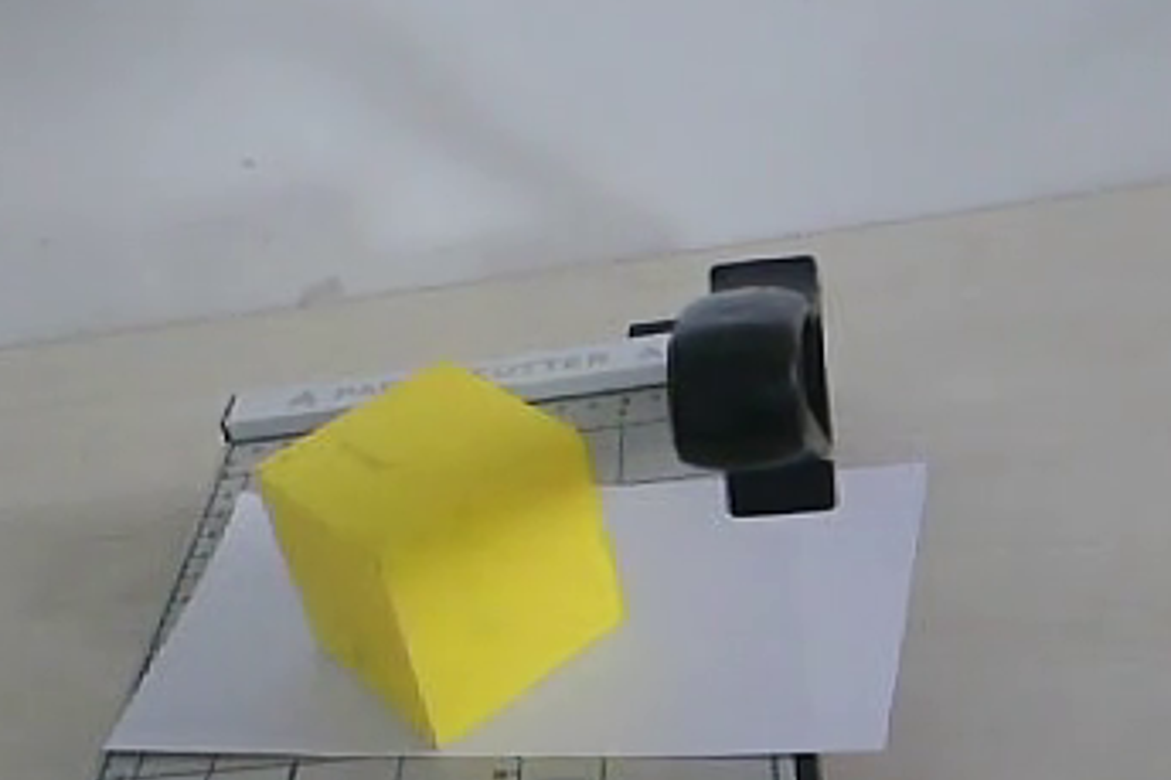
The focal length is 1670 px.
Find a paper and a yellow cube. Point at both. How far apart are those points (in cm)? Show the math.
Paper: pixel (760, 635), depth ≈ 42.1 cm
Yellow cube: pixel (434, 516), depth ≈ 38.9 cm
Offset in the image plane ≈ 8.6 cm
Depth offset = 42.1 − 38.9 = 3.2 cm
Distance = √(offset in the image plane² + depth offset²) = √(8.6² + 3.2²) = 9.2 cm
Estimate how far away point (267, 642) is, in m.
0.47
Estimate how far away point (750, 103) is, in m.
0.64
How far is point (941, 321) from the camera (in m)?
0.60
